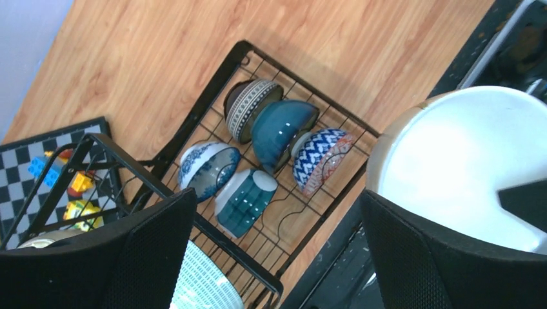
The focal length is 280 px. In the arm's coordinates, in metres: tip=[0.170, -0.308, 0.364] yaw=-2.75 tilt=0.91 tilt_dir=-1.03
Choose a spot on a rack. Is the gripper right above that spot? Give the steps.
Rack: pixel (246, 264)
Spot straight below the gripper: (311, 176)
Gap right in the image ≈ -0.049 m
Gap up in the image ≈ -0.079 m
Image right, in the arm's axes = (cos(yaw), sin(yaw)) = (cos(-2.75), sin(-2.75)) = (-0.924, -0.382)
Image up, in the arm's axes = (-sin(yaw), cos(yaw)) = (0.382, -0.924)
Move = gap right · image right + gap up · image up = -0.049 · (-0.924, -0.382) + (-0.079) · (0.382, -0.924) = (0.015, 0.092) m
New position = tip + move = (0.170, -0.308) + (0.015, 0.092) = (0.185, -0.216) m
Length of the move = √(0.015² + 0.092²) = 0.093 m
Lined up (within 0.02 m)? 0.093 ≥ 0.02, so no
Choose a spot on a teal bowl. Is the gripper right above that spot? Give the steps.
Teal bowl: pixel (288, 117)
Spot straight below the gripper: (311, 176)
Gap right in the image ≈ -0.033 m
Gap up in the image ≈ 0.081 m
Image right, in the arm's axes = (cos(yaw), sin(yaw)) = (cos(-2.75), sin(-2.75)) = (-0.924, -0.382)
Image up, in the arm's axes = (-sin(yaw), cos(yaw)) = (0.382, -0.924)
Move = gap right · image right + gap up · image up = -0.033 · (-0.924, -0.382) + 0.081 · (0.382, -0.924) = (0.061, -0.062) m
New position = tip + move = (0.170, -0.308) + (0.061, -0.062) = (0.231, -0.370) m
Length of the move = √(0.061² + (-0.062)²) = 0.087 m
Lined up (within 0.02 m)? 0.087 ≥ 0.02, so no
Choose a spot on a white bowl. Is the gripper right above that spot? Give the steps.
White bowl: pixel (204, 288)
Spot straight below the gripper: (311, 176)
Gap right in the image ≈ -0.073 m
Gap up in the image ≈ -0.089 m
Image right, in the arm's axes = (cos(yaw), sin(yaw)) = (cos(-2.75), sin(-2.75)) = (-0.924, -0.382)
Image up, in the arm's axes = (-sin(yaw), cos(yaw)) = (0.382, -0.924)
Move = gap right · image right + gap up · image up = -0.073 · (-0.924, -0.382) + (-0.089) · (0.382, -0.924) = (0.033, 0.110) m
New position = tip + move = (0.170, -0.308) + (0.033, 0.110) = (0.203, -0.198) m
Length of the move = √(0.033² + 0.110²) = 0.115 m
Lined up (within 0.02 m)? 0.115 ≥ 0.02, so no
